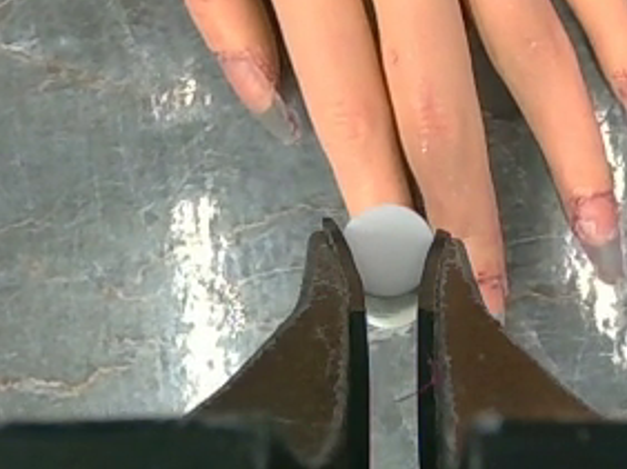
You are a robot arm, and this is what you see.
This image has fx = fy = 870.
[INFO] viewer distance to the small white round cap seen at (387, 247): 137 millimeters
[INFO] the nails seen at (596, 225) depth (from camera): 188 millimeters
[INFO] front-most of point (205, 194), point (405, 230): point (405, 230)
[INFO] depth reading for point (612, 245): 197 millimeters
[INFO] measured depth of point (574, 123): 179 millimeters
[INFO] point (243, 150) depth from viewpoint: 211 millimeters
